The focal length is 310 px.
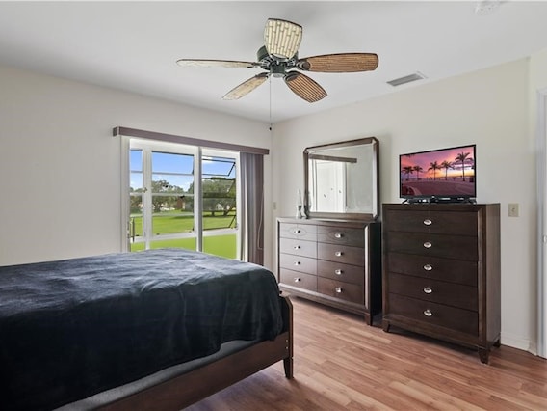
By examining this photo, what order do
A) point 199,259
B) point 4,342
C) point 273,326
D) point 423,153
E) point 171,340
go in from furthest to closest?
point 423,153 → point 199,259 → point 273,326 → point 171,340 → point 4,342

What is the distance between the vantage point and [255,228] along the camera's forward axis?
4591 millimetres

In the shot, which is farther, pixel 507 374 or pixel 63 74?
pixel 63 74

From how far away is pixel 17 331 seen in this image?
1.34 m

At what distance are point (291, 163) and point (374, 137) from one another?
137cm

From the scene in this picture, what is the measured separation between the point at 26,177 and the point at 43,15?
1.50m

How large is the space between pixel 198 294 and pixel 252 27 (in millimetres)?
1788

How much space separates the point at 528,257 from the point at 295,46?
2.56 meters

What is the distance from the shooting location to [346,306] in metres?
3.38

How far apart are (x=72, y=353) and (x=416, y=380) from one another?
212 centimetres

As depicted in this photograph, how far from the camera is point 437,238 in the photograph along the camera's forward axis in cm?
266

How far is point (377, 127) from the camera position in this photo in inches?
143

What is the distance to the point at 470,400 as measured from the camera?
76.6 inches

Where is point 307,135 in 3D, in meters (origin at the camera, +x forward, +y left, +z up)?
(4.40, -0.48, 0.98)

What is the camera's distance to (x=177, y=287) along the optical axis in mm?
1820

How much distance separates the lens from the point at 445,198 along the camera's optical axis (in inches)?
112

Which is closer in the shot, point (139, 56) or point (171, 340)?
point (171, 340)

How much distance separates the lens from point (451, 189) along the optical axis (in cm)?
286

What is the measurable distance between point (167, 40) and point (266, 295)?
198 cm

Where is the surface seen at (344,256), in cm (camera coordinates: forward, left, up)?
(340, -78, -55)

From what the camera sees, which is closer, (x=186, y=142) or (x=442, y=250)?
(x=442, y=250)

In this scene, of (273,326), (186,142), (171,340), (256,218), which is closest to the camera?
(171,340)

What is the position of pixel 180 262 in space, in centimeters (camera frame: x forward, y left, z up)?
(242, 71, -44)
